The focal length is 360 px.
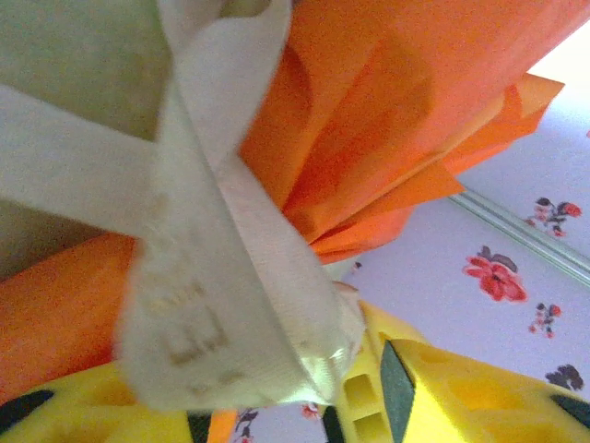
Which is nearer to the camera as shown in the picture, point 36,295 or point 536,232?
point 36,295

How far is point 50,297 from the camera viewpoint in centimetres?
9.1

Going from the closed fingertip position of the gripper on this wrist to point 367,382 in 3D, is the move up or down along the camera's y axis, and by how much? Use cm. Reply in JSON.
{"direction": "down", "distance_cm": 2.7}

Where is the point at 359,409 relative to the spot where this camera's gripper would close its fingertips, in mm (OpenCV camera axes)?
(21, 36, 30)

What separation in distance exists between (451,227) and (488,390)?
70.6 centimetres

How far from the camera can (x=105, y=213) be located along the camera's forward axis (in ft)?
0.34

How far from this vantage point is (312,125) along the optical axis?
0.318ft

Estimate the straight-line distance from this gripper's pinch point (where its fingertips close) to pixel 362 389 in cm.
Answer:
4.9

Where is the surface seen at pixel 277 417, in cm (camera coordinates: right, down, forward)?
(-3.2, 34.3, 63.0)

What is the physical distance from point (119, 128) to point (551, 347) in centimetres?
75.7

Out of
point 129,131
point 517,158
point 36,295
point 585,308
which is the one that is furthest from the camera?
point 585,308

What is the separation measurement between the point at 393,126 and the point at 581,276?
741mm

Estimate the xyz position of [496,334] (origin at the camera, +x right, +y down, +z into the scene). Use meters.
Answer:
(0.359, 0.202, 0.640)

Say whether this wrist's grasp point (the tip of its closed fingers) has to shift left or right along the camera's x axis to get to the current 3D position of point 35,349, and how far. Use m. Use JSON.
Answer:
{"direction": "left", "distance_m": 0.064}

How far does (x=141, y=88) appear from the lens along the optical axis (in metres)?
0.11

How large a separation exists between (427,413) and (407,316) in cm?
64.8

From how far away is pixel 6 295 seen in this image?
9.1cm

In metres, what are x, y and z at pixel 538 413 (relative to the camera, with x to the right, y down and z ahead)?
(0.040, 0.031, 0.059)

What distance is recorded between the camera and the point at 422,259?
0.70 metres

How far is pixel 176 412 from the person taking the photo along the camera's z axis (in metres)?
0.07

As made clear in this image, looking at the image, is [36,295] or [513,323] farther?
[513,323]

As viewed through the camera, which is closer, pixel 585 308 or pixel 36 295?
pixel 36 295

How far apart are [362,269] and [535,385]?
0.65 metres

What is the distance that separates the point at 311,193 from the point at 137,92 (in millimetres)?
60

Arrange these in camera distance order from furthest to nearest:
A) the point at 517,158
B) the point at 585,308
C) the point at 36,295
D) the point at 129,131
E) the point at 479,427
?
1. the point at 585,308
2. the point at 517,158
3. the point at 129,131
4. the point at 36,295
5. the point at 479,427

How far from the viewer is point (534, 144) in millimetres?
534

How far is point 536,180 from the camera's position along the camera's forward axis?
0.58 m
